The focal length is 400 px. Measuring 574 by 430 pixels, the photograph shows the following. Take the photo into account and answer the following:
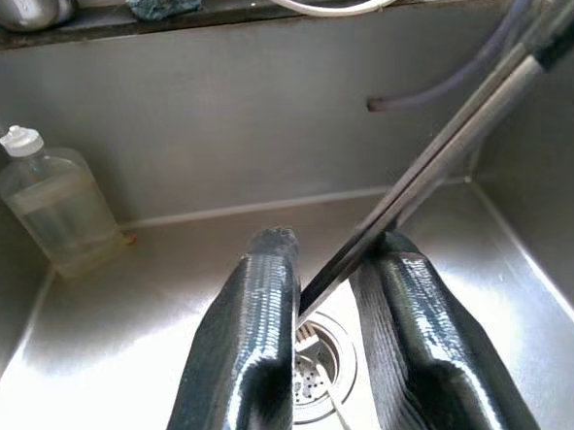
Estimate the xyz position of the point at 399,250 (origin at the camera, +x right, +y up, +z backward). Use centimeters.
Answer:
(2.2, -0.7, -7.6)

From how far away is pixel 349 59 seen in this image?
1.248 feet

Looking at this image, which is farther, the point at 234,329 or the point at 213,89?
the point at 213,89

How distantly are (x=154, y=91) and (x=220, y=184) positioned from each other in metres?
0.13

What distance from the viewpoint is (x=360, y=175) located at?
472 mm

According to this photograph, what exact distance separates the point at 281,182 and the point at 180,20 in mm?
203

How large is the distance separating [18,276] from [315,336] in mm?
295

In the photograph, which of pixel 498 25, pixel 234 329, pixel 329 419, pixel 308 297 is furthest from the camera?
pixel 498 25

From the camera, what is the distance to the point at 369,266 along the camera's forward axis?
0.08 m

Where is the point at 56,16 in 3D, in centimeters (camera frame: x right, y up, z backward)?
(-20.0, 17.2, -33.5)

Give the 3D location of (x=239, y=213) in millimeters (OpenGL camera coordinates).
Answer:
(-59, 3, -483)

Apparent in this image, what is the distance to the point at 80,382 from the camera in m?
0.35

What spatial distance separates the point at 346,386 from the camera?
0.33 meters

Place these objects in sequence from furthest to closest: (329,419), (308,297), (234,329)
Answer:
(329,419) → (308,297) → (234,329)

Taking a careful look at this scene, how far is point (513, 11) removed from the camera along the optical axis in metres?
0.36

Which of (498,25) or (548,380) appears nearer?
(548,380)

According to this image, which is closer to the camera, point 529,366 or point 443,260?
point 529,366

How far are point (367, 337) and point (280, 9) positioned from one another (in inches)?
13.17

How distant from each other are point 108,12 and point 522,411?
42.6cm

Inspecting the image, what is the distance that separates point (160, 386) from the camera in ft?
1.12

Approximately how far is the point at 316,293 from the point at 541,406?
32.4 centimetres

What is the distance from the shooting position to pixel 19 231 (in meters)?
0.39

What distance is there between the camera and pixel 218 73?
14.73 inches
